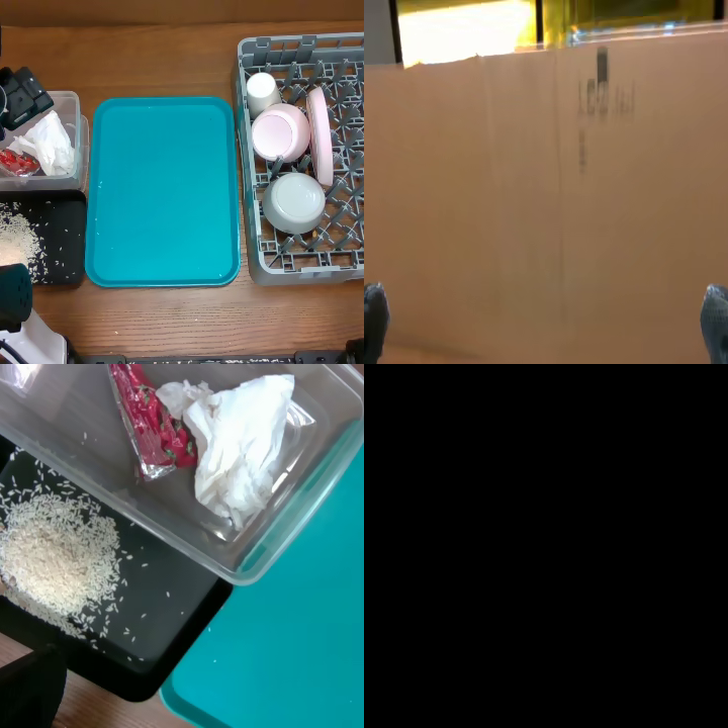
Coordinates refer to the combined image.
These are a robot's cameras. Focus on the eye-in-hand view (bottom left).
The gap between the jaw tips and the napkin at (x=238, y=450) is about 24.1 cm.
